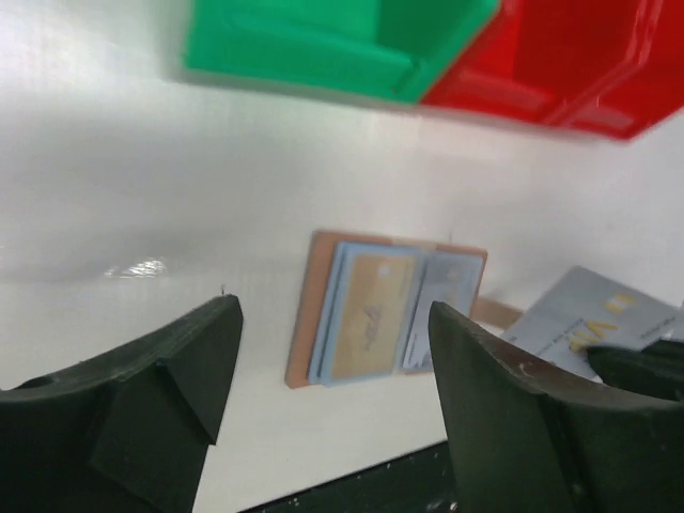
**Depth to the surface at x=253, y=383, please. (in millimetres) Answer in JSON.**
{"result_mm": 256}

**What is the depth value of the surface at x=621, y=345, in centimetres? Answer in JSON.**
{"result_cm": 20.0}

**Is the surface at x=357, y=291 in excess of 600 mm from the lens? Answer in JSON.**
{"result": false}

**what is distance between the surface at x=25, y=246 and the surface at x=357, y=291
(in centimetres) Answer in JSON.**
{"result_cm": 17.6}

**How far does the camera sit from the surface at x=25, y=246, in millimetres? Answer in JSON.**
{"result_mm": 177}

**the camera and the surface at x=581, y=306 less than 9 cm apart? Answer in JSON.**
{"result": false}

